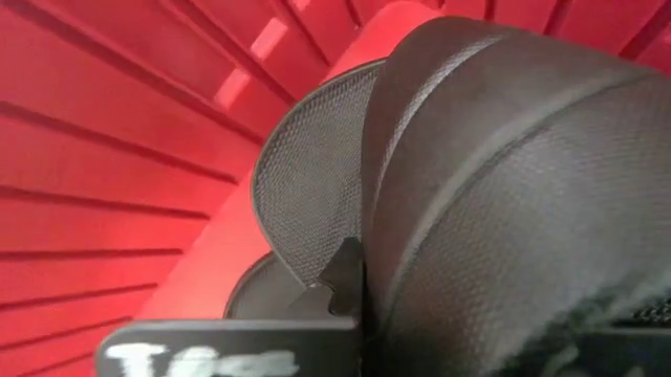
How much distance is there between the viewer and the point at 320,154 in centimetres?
13.6

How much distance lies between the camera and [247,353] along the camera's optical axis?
0.118ft

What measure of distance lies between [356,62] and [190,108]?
0.361 ft

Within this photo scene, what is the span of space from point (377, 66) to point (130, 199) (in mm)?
138

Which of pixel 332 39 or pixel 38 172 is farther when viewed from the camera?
pixel 332 39

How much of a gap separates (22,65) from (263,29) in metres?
0.094

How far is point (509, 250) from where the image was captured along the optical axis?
0.054 metres

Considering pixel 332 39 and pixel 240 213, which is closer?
pixel 332 39

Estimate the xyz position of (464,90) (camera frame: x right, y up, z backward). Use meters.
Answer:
(0.028, 0.022, -0.074)

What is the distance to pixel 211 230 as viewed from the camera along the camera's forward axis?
9.39 inches

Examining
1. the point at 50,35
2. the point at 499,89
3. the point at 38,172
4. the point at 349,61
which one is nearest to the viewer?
the point at 499,89

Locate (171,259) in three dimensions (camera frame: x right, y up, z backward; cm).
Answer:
(-11.5, -4.7, -23.4)

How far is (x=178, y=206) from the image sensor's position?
203mm

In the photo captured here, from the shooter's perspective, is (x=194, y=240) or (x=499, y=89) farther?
(x=194, y=240)

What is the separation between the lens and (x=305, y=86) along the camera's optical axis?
213 mm

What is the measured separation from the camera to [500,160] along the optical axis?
60 millimetres

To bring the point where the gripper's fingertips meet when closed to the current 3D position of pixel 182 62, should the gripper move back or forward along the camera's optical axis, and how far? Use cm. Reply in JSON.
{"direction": "forward", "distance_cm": 3.5}

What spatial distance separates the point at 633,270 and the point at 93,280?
0.236 metres

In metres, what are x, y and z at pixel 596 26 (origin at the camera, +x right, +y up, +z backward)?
(0.104, 0.066, -0.136)

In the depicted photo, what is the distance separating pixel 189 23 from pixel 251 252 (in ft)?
0.466

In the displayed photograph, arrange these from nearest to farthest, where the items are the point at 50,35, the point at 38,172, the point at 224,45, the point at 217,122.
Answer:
the point at 50,35, the point at 38,172, the point at 224,45, the point at 217,122

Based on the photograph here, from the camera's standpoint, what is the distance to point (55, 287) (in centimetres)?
17.6

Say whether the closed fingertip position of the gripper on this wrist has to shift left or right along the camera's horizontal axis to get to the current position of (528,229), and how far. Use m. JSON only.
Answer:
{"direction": "right", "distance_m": 0.020}

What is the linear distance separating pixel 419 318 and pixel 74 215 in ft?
0.541

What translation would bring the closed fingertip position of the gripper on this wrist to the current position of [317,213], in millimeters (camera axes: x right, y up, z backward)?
(-18, 10, -26)

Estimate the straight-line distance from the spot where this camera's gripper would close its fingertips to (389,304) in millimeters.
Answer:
38

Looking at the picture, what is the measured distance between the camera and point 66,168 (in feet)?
0.450
